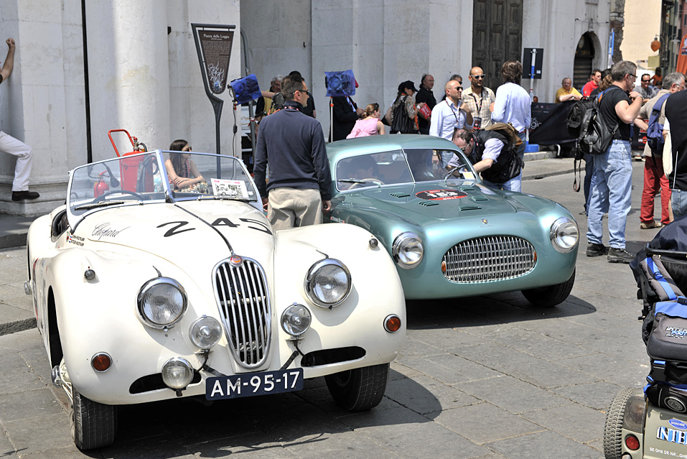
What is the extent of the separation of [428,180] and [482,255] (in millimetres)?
1432

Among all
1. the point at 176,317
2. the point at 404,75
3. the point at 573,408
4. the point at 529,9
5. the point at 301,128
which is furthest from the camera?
the point at 529,9

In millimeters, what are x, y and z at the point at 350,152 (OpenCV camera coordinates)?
(67, -723, 7554)

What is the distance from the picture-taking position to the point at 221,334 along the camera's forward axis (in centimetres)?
388

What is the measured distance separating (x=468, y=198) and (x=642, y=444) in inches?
148

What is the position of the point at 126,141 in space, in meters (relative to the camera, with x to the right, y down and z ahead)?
(-2.97, -1.21, 10.94)

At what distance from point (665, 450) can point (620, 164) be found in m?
5.37

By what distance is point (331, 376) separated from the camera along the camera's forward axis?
4657 millimetres

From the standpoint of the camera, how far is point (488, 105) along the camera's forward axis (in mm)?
11831

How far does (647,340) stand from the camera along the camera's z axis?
3352 mm

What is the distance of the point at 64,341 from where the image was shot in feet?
12.5

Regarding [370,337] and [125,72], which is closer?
[370,337]

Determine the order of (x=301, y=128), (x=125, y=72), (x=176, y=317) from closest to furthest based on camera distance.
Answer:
(x=176, y=317)
(x=301, y=128)
(x=125, y=72)

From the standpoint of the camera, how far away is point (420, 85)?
15.9 metres

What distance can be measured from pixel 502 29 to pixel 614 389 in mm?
16693

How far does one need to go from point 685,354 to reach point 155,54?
9133 millimetres

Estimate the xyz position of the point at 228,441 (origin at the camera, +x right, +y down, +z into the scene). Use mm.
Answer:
(-596, 1099, 4144)

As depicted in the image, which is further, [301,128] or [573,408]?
[301,128]

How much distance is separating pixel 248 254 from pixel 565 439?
6.20 ft

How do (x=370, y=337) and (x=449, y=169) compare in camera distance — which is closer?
(x=370, y=337)

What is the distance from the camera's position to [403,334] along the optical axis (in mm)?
4312

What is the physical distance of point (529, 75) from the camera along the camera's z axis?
68.1 feet

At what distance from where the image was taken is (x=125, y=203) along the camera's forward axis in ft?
16.2
